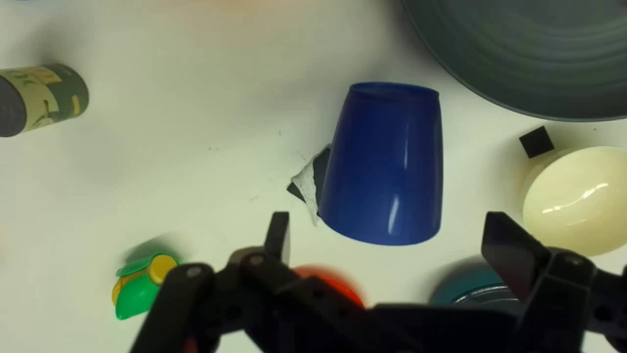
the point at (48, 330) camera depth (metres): 0.41
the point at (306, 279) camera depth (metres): 0.10
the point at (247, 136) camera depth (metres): 0.29
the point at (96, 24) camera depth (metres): 0.27
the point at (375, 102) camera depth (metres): 0.19
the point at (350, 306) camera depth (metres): 0.09
